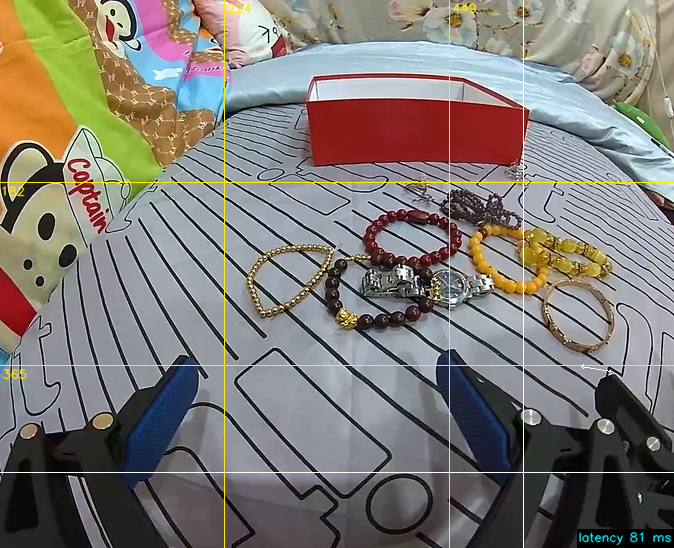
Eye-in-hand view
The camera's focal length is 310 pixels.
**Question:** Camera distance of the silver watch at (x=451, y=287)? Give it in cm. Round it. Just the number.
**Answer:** 16

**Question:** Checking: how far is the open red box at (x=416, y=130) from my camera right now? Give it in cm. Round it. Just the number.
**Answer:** 26

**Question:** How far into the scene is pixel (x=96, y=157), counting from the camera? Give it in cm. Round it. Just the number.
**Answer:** 22

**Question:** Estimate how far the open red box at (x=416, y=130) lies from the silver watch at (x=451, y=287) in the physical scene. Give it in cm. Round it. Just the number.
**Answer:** 17

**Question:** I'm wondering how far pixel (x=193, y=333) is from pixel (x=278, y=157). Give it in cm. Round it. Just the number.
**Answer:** 22

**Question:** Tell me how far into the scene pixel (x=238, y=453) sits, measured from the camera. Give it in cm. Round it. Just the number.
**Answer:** 11

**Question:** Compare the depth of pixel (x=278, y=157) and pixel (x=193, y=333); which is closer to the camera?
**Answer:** pixel (x=193, y=333)

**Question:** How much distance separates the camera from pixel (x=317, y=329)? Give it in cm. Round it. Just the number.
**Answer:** 16

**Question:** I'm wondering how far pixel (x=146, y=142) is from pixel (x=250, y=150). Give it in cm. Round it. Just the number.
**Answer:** 18

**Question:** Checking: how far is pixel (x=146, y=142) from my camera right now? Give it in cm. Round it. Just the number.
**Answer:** 35

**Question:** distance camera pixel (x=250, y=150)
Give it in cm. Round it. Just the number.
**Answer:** 33

